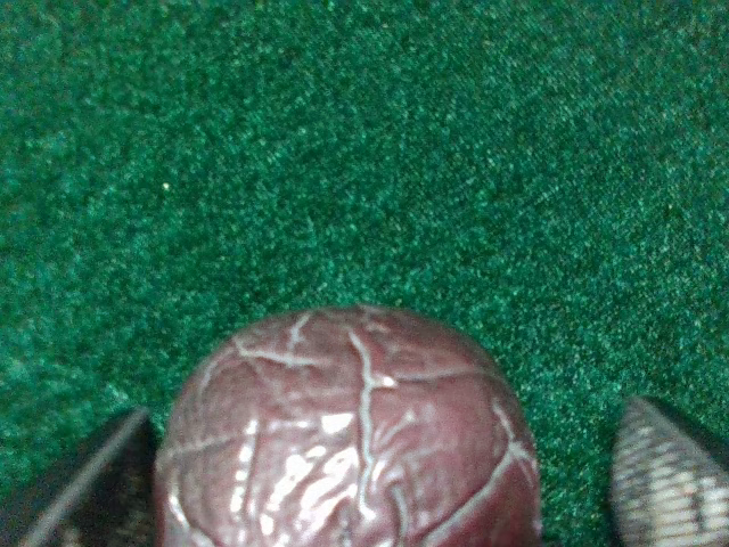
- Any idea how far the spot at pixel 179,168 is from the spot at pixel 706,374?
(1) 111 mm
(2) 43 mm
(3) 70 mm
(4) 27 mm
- (1) 111 mm
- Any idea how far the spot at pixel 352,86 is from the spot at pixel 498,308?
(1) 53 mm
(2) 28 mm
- (1) 53 mm
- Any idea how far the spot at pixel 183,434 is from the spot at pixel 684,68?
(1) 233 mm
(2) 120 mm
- (2) 120 mm
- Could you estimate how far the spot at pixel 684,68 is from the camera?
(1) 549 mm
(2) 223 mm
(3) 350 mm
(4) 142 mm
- (4) 142 mm
